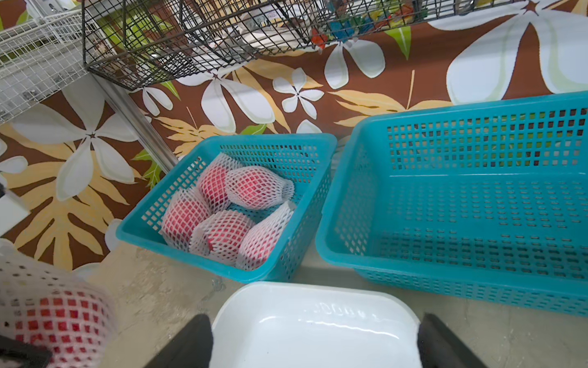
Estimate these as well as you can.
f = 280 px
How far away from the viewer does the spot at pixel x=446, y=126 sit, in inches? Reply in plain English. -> The spot at pixel x=446, y=126 appears at a camera distance of 16 inches.
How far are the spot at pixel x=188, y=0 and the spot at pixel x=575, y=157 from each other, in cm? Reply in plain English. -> From the spot at pixel x=188, y=0 to the spot at pixel x=575, y=157 it is 62 centimetres.
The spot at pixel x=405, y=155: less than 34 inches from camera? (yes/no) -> Yes.
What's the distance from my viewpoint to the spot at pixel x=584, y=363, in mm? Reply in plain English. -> Along the camera's viewing axis, the spot at pixel x=584, y=363 is 243 millimetres out.
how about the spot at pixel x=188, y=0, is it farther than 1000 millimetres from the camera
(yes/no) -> No.
